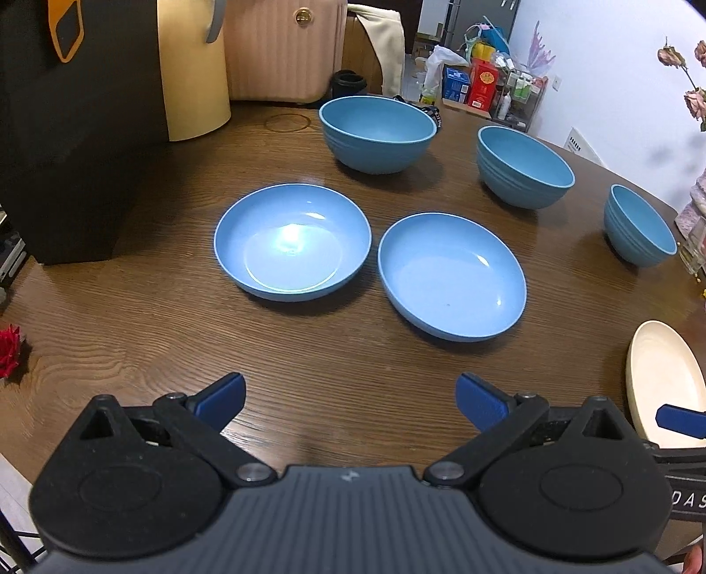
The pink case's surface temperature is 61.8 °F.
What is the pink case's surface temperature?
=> The pink case's surface temperature is 61.8 °F.
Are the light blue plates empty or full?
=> The light blue plates are empty.
What's the range from the camera to the point at (194, 70)? Answer in a sentence.
=> Measured from the camera, the point at (194, 70) is 356 millimeters away.
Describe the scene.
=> Light blue dishes and teal bowls sit on a dark wood-grain table, with a white dish near the right edge. A dark gripper with blue-tipped fingers reaches in from the bottom. Behind the bowls are a pink case, a yellow container and a cluster of colourful packages near a white wall.
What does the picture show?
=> A robot gripper is in front of a wooden table set with blue dishes, teal bowls and a white dish.
The spot at pixel (574, 100) vs the spot at pixel (387, 358): how much deeper into the scene is the first? Answer in a sentence.
=> The extra depth of the spot at pixel (574, 100) over the spot at pixel (387, 358) is 893 millimeters.
distance from the point at (194, 70) to the pink case at (282, 49)? Answer in a sentence.
=> The distance from the point at (194, 70) to the pink case at (282, 49) is 156 millimeters.
